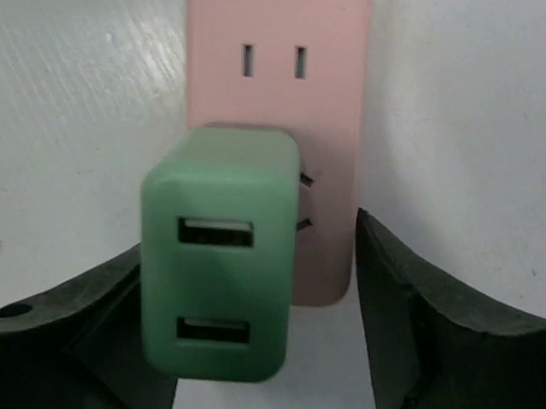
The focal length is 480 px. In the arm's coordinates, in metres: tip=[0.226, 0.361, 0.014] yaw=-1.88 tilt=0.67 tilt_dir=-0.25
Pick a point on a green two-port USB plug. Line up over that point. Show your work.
Green two-port USB plug: pixel (222, 252)
Where the gripper would land: (276, 223)
Gap right in the image ≈ -0.002 m
Gap up in the image ≈ 0.018 m, ignoring height (the point only appears below the landing spot because of the viewpoint)
Image right, in the arm's axes = (cos(yaw), sin(yaw)) = (cos(-1.88), sin(-1.88)) = (-0.304, -0.953)
Image up, in the arm's axes = (-sin(yaw), cos(yaw)) = (0.953, -0.304)
Move = gap right × image right + gap up × image up = -0.002 × (-0.304, -0.953) + 0.018 × (0.953, -0.304) = (0.018, -0.004) m
New position = tip + move = (0.226, 0.361) + (0.018, -0.004) = (0.244, 0.357) m
Distance to move = √(0.018² + (-0.004)²) = 0.018 m
Lined up before moving (within 0.02 m)? 0.018 < 0.02, so yes
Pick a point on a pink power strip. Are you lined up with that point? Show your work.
Pink power strip: pixel (278, 7)
Where the gripper would land: (276, 223)
Gap right in the image ≈ 0.003 m
Gap up in the image ≈ 0.062 m
Image right, in the arm's axes = (cos(yaw), sin(yaw)) = (cos(-1.88), sin(-1.88)) = (-0.304, -0.953)
Image up, in the arm's axes = (-sin(yaw), cos(yaw)) = (0.953, -0.304)
Move = gap right × image right + gap up × image up = 0.003 × (-0.304, -0.953) + 0.062 × (0.953, -0.304) = (0.058, -0.022) m
New position = tip + move = (0.226, 0.361) + (0.058, -0.022) = (0.284, 0.339) m
Distance to move = √(0.058² + (-0.022)²) = 0.062 m
Lined up (within 0.02 m)? 0.062 ≥ 0.02, so no
